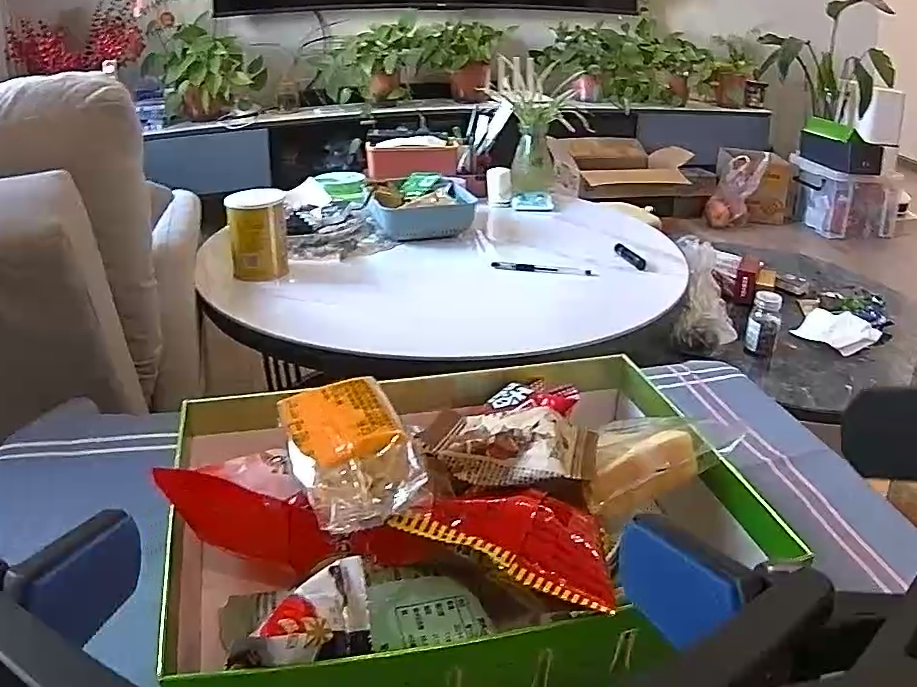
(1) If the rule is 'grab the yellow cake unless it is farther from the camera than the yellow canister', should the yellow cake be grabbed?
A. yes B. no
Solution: A.
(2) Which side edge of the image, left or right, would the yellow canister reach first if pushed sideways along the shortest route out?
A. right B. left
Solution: B.
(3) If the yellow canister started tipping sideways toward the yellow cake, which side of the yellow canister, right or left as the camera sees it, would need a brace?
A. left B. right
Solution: B.
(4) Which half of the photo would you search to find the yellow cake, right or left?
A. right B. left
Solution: A.
